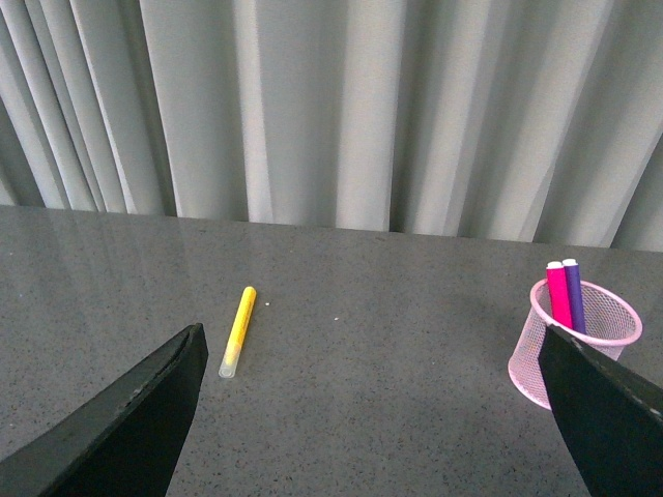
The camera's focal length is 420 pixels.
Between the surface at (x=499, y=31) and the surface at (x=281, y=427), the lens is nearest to the surface at (x=281, y=427).
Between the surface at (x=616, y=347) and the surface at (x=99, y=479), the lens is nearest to the surface at (x=99, y=479).
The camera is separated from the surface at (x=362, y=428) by 36 centimeters.
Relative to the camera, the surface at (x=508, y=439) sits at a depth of 36 centimeters.
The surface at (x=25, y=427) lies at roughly 35 centimeters from the camera.
